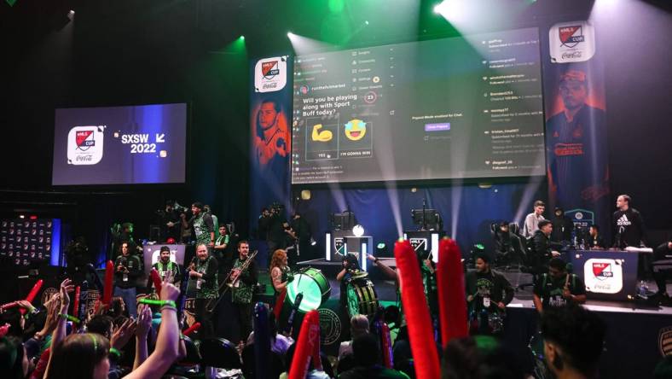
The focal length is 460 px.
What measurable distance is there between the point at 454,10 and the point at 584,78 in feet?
10.5

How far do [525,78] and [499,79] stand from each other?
52cm

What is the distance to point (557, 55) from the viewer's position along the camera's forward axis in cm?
978

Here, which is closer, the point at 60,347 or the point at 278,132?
the point at 60,347

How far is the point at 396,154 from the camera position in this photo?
1054cm

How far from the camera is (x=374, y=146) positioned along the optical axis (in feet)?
34.9

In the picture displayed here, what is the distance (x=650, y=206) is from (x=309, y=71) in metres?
8.10

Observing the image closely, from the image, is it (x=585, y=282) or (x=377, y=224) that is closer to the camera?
(x=585, y=282)

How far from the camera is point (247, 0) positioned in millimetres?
11406

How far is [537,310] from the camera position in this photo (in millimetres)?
5086

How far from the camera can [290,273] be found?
6922mm

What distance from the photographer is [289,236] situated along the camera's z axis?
1067 centimetres

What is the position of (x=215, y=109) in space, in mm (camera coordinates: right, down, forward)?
(-3293, -2176, 12578)

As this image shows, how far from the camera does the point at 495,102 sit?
9.85 m

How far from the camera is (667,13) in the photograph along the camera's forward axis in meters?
9.63

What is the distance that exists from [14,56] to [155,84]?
3367mm

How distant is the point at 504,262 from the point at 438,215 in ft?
5.65

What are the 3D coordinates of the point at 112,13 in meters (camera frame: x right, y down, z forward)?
(-5.85, -4.62, 12.09)

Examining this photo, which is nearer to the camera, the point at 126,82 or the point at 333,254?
the point at 333,254

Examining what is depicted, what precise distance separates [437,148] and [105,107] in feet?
26.4

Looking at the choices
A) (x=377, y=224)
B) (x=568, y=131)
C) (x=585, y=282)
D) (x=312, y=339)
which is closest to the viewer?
(x=312, y=339)

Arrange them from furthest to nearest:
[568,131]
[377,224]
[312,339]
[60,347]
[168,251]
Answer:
[377,224] > [568,131] > [168,251] > [60,347] > [312,339]

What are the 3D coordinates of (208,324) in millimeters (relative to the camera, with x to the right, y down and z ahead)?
(-1980, 2099, 7156)
